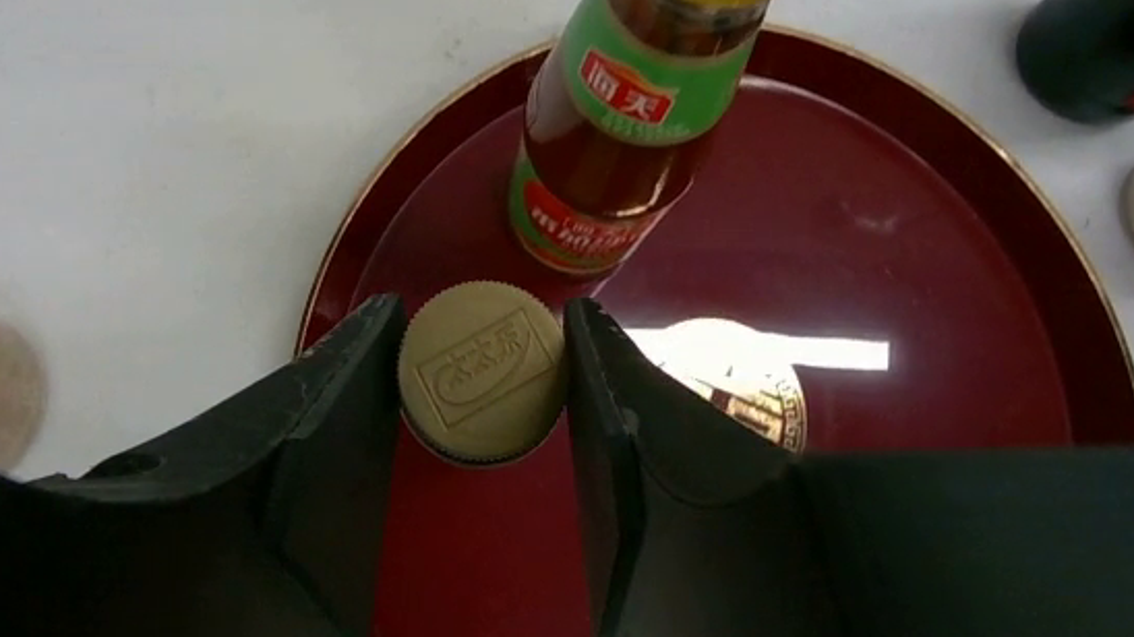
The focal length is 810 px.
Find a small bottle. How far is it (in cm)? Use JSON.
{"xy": [636, 81], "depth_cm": 16.6}
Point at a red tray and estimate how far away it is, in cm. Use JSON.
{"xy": [857, 226], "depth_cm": 32.2}
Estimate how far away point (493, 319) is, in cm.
12.9
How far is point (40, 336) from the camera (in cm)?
28.9
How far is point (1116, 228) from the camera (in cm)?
33.4
